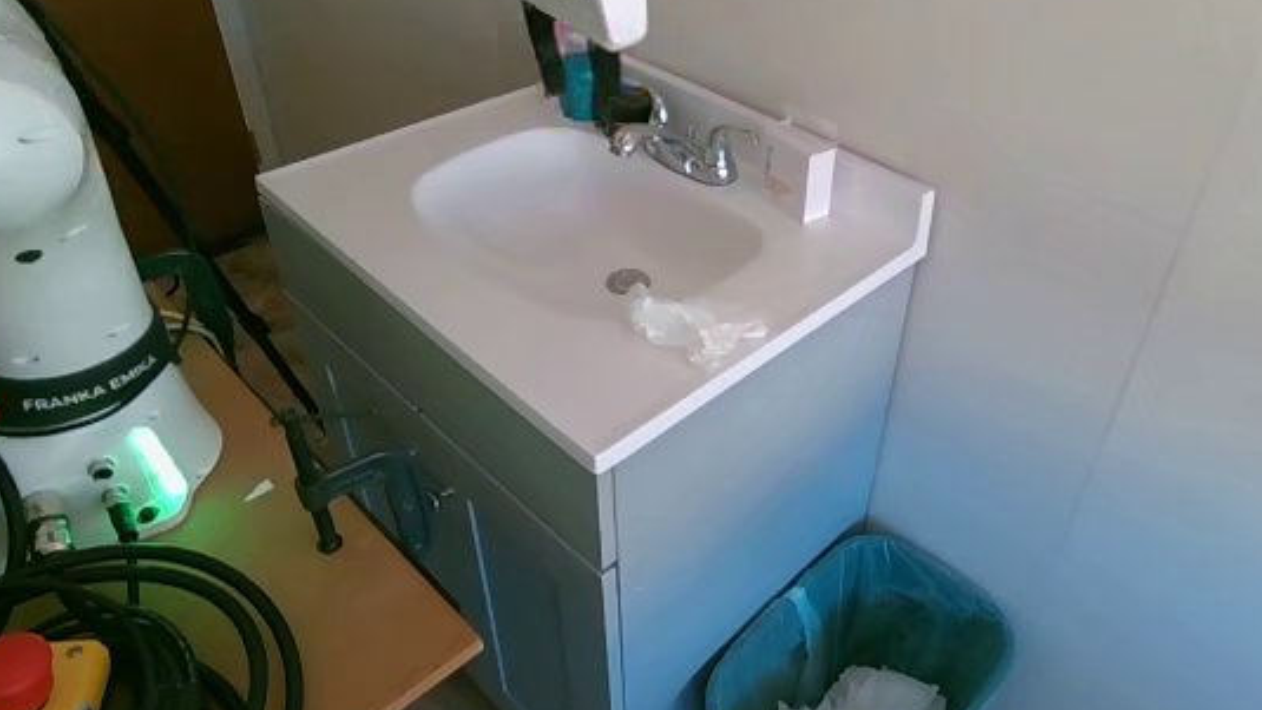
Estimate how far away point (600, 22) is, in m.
0.778
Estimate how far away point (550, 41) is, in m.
0.903
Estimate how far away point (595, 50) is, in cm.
81.9
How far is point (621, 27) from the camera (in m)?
0.776
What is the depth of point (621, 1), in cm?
76.5
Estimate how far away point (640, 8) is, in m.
0.781
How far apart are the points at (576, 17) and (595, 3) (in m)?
0.041
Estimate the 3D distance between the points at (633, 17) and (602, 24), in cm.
2.7
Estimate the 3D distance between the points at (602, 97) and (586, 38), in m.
0.059
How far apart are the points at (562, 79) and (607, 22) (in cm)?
17.9
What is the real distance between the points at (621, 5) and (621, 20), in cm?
1.2
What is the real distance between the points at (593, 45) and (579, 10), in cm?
3.4
